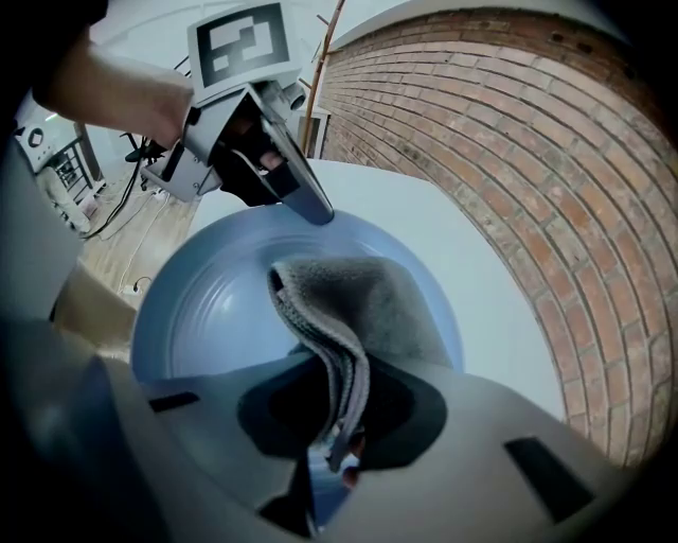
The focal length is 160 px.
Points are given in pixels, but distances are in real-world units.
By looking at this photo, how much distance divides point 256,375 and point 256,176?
13.9 cm

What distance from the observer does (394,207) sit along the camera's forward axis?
29.4 centimetres

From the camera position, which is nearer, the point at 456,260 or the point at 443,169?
the point at 456,260

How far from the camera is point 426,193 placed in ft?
1.29

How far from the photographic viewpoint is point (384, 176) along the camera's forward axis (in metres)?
0.37

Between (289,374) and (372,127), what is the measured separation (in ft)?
3.52

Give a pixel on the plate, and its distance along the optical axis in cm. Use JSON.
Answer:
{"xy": [207, 313], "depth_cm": 11.8}

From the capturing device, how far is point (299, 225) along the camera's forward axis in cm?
16.0

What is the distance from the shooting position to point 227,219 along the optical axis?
124 millimetres

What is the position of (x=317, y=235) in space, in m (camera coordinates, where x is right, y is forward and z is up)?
(-0.028, 0.168, 0.036)

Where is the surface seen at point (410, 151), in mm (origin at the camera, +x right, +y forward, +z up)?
(272, 534, 480)

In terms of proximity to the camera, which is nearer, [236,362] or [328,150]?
[236,362]

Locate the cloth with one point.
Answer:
[355,297]

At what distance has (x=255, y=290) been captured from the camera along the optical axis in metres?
0.14

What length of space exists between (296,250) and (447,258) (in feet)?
0.81

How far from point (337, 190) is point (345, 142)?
1.08m

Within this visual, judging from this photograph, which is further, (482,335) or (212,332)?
(482,335)

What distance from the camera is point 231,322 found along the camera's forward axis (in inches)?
4.88

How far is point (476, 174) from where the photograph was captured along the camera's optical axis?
336 mm
